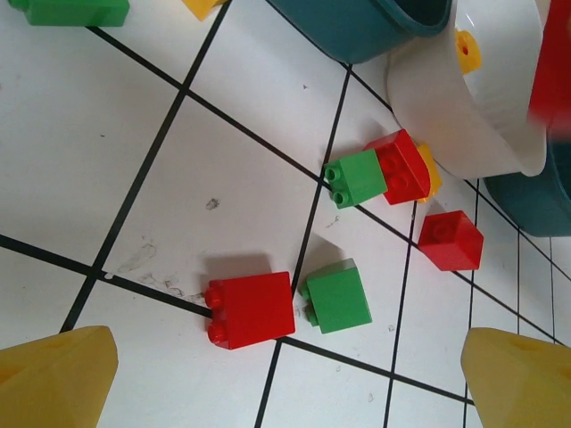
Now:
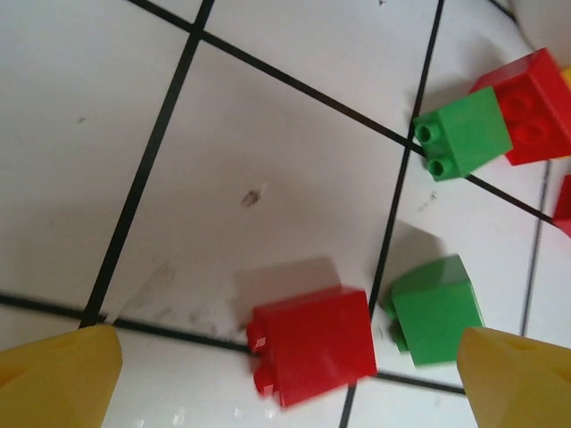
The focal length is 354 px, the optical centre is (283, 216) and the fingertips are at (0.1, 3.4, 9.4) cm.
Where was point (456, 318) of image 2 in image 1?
[350, 297]
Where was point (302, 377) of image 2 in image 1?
[244, 329]
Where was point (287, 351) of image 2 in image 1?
[234, 309]
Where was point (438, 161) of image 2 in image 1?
[339, 194]
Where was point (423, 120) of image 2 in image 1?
[330, 165]
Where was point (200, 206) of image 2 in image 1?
[177, 205]
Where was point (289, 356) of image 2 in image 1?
[236, 312]
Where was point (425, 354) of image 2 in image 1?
[329, 322]
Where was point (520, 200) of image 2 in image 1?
[396, 229]
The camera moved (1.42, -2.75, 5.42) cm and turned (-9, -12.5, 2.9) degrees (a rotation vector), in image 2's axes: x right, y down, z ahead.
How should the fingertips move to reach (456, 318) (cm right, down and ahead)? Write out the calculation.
In image 1: (350, 297)
Lens distortion: small
Without the rotation = (350, 297) rotated by (9, 12.5, -2.9) degrees = (435, 238)
Parallax in y = 238 − 318 = -80 px
Pixels from centre = 238 − 216 = 22 px
Depth = (focal length × move down − pixels from centre × move ahead) ÷ parallax = (354 × (-2.75) − 22 × 5.42) ÷ (-80) = (-973.5 − 119.24) ÷ (-80) = -1092.74 ÷ (-80) = 13.7 cm
Right of the camera = (x − centre x) × depth ÷ focal length = (456 − 283) × 13.7 ÷ 354 = 6.7 cm
Down from the camera = (y − centre y) × depth ÷ focal length = (318 − 216) × 13.7 ÷ 354 = 3.9 cm
Offset = (right, down, depth) − fingertips = (6.7, 3.9, 13.7) − (0.1, 3.4, 9.4) = (6.6, 0.5, 4.3) cm
Between the fingers? no
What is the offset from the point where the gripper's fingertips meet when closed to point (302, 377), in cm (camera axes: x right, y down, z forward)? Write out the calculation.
In image 1: (244, 329)
Lens distortion: small
Without the rotation = (244, 329) rotated by (9, 12.5, -2.9) degrees = (326, 270)
Parallax in y = 270 − 377 = -107 px
Pixels from centre = 270 − 216 = 54 px
Depth = (focal length × move down − pixels from centre × move ahead) ÷ parallax = (354 × (-2.75) − 54 × 5.42) ÷ (-107) = (-973.5 − 292.68) ÷ (-107) = -1266.18 ÷ (-107) = 11.8 cm
Right of the camera = (x − centre x) × depth ÷ focal length = (302 − 283) × 11.8 ÷ 354 = 0.6 cm
Down from the camera = (y − centre y) × depth ÷ focal length = (377 − 216) × 11.8 ÷ 354 = 5.4 cm
Offset = (right, down, depth) − fingertips = (0.6, 5.4, 11.8) − (0.1, 3.4, 9.4) = (0.5, 2.0, 2.4) cm
Between the fingers? no
